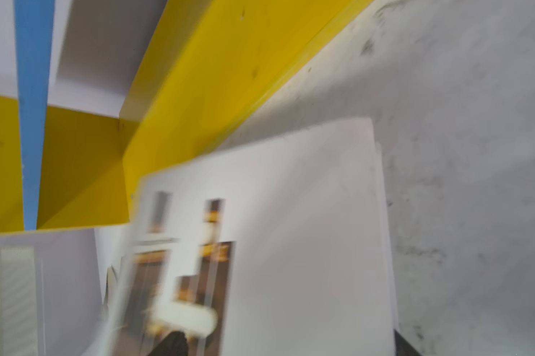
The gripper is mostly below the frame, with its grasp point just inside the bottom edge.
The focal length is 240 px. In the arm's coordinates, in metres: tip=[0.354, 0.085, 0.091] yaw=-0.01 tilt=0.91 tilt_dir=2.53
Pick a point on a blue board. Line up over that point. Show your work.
Blue board: pixel (33, 37)
Going straight down, the gripper lands at: (366, 292)
Gap right in the picture ~ -0.094 m
Gap up in the picture ~ 0.124 m
Picture right, in the arm's axes = (cos(yaw), sin(yaw)) = (cos(-0.01), sin(-0.01)) = (1.000, -0.010)
Picture up, in the arm's axes = (-sin(yaw), cos(yaw)) = (0.010, 1.000)
Move = gap right * picture right + gap up * picture up = -0.094 * (1.000, -0.010) + 0.124 * (0.010, 1.000) = (-0.093, 0.125) m
Target = tip + move = (0.354, 0.085) + (-0.093, 0.125) = (0.261, 0.210) m
Length of the move = sqrt((-0.093)**2 + 0.125**2) = 0.156 m
Already lined up (within 0.02 m)? 0.156 >= 0.02, so no
